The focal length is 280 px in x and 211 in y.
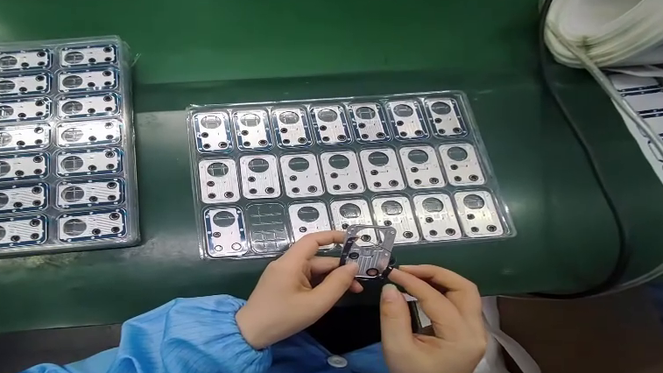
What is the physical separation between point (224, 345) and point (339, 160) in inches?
10.30

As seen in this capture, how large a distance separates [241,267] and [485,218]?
0.26 meters

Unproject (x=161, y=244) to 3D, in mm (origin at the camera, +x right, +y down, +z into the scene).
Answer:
(-165, 73, 238)

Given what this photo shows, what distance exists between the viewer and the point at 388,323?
207 mm

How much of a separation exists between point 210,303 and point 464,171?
0.33m

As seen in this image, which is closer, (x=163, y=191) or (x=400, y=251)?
(x=163, y=191)

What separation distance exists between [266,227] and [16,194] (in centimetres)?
25.2

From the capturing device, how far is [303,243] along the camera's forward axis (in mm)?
225

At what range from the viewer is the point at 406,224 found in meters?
0.32

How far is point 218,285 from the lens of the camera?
235 millimetres

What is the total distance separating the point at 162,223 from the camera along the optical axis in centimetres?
25.0

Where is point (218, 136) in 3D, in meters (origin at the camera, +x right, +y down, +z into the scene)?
(-0.123, -0.075, 0.305)

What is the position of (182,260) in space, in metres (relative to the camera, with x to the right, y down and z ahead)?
(-0.140, 0.093, 0.235)

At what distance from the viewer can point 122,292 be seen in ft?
0.66

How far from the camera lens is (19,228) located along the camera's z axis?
18.7 cm

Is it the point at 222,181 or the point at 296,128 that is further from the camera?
the point at 296,128

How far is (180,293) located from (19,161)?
0.24 meters

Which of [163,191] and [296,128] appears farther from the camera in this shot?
[296,128]

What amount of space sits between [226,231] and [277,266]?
0.08 metres

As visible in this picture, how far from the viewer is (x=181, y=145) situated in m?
0.28

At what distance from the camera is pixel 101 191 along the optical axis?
0.23 m
